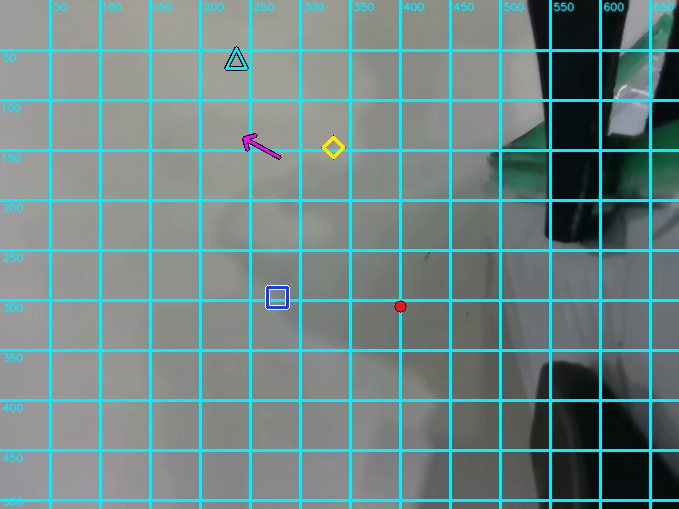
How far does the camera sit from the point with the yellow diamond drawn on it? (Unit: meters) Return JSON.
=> {"result_m": 0.309}
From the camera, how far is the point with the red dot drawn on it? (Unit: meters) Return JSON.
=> {"result_m": 0.271}
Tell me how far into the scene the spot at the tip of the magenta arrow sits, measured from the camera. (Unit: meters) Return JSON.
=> {"result_m": 0.314}
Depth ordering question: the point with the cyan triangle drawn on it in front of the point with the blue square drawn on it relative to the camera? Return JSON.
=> {"result": false}
